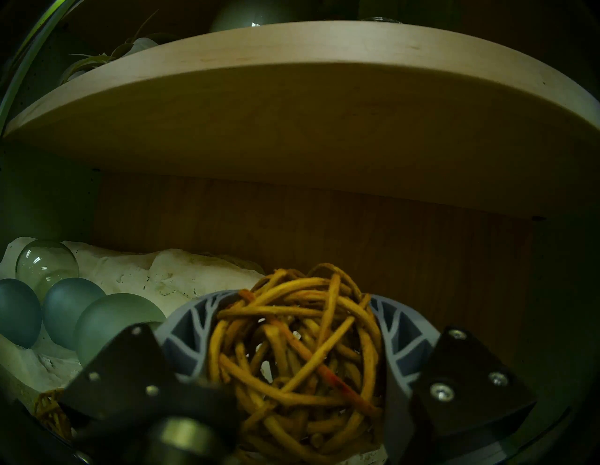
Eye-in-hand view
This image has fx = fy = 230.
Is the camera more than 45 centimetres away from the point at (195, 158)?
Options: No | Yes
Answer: No
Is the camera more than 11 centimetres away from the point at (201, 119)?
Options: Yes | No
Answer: Yes
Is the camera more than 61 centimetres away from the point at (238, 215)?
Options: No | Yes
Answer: No
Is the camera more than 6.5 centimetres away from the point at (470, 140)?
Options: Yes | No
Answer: Yes
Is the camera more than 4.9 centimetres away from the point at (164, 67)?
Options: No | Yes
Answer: Yes
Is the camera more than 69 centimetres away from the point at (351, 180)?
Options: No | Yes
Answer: No
